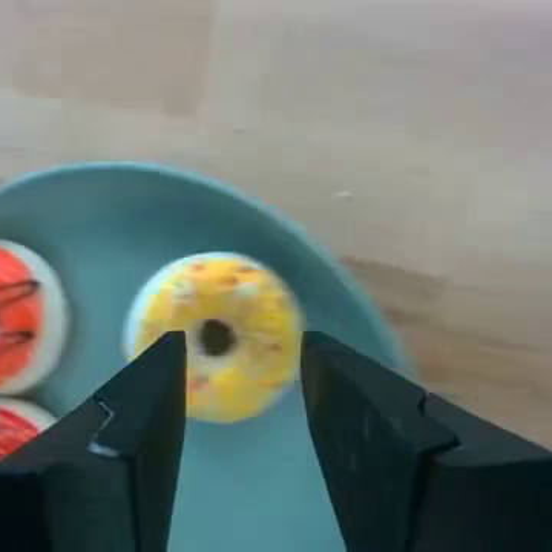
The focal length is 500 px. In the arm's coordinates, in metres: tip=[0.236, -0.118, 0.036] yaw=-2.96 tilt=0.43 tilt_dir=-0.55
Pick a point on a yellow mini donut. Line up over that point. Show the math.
Yellow mini donut: at (216, 298)
Spot straight below the gripper: (275, 336)
Error right in the image ≈ -0.015 m
Error up in the image ≈ 0.010 m
Image right, in the arm's axes = (cos(yaw), sin(yaw)) = (cos(-2.96), sin(-2.96)) = (-0.984, -0.181)
Image up, in the arm's axes = (-sin(yaw), cos(yaw)) = (0.181, -0.984)
Move = error right × image right + error up × image up = -0.015 × (-0.984, -0.181) + 0.010 × (0.181, -0.984) = (0.017, -0.007) m
Goal = tip + move = (0.236, -0.118) + (0.017, -0.007) = (0.253, -0.125) m
Length of the move = √(0.017² + (-0.007)²) = 0.018 m
Lined up before moving (within 0.02 m)? 0.018 < 0.02, so yes
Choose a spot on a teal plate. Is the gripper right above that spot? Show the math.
Teal plate: at (111, 216)
Spot straight below the gripper: (275, 336)
Error right in the image ≈ -0.055 m
Error up in the image ≈ 0.032 m
Image right, in the arm's axes = (cos(yaw), sin(yaw)) = (cos(-2.96), sin(-2.96)) = (-0.984, -0.181)
Image up, in the arm's axes = (-sin(yaw), cos(yaw)) = (0.181, -0.984)
Move = error right × image right + error up × image up = -0.055 × (-0.984, -0.181) + 0.032 × (0.181, -0.984) = (0.060, -0.022) m
Goal = tip + move = (0.236, -0.118) + (0.060, -0.022) = (0.296, -0.140) m
Length of the move = √(0.060² + (-0.022)²) = 0.064 m
Lined up (within 0.02 m)? 0.064 ≥ 0.02, so no
